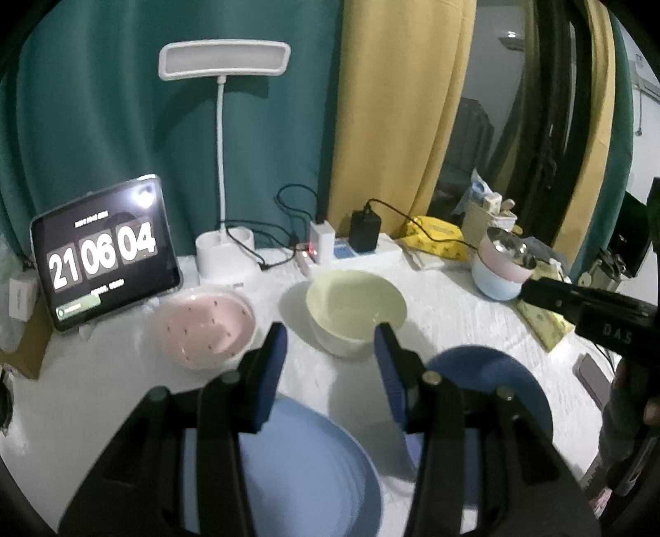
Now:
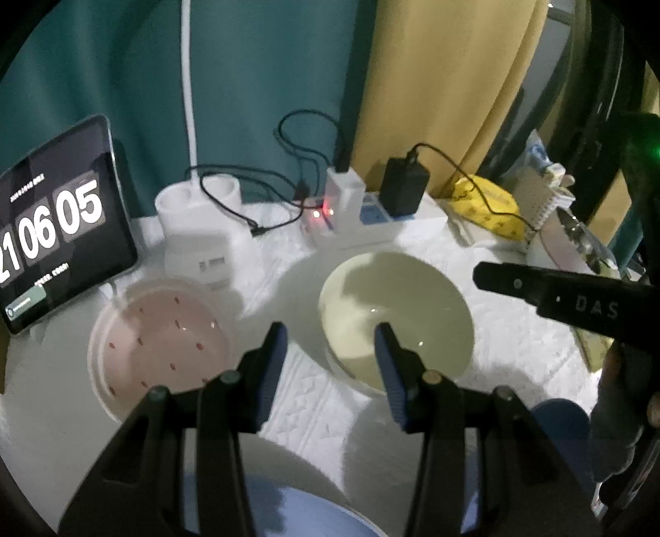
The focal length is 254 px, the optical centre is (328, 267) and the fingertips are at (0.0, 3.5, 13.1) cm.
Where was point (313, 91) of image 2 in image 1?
[299, 171]
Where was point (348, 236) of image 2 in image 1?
[326, 266]
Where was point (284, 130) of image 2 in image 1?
[280, 197]
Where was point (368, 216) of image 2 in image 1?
[341, 253]
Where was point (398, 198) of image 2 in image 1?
[360, 239]
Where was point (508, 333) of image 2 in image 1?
[455, 324]
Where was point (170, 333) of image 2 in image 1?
[208, 326]
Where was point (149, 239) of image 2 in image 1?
[185, 271]
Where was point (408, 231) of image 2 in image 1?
[371, 262]
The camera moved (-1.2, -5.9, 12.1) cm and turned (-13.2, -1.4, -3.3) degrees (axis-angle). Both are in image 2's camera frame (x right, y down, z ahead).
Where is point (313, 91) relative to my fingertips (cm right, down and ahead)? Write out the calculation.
Same point in image 1: (299, 171)
Lens distortion: too large to triangulate
Depth ≈ 22.6 cm
Right of the camera ≈ -1.6 cm
Down from the camera ≈ -18.9 cm
Offset = (right, down, depth) − fingertips = (-1.6, -18.9, 22.6) − (0.0, 3.5, 13.1) = (-1.6, -22.4, 9.5) cm
Is that point where the fingertips would close? no
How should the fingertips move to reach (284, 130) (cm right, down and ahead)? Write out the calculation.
Same point in image 1: (280, 197)
Lens distortion: too large to triangulate
Depth ≈ 24.6 cm
Right of the camera ≈ -4.9 cm
Down from the camera ≈ -15.0 cm
Offset = (right, down, depth) − fingertips = (-4.9, -15.0, 24.6) − (0.0, 3.5, 13.1) = (-4.9, -18.5, 11.5) cm
Is that point where the fingertips would close? no
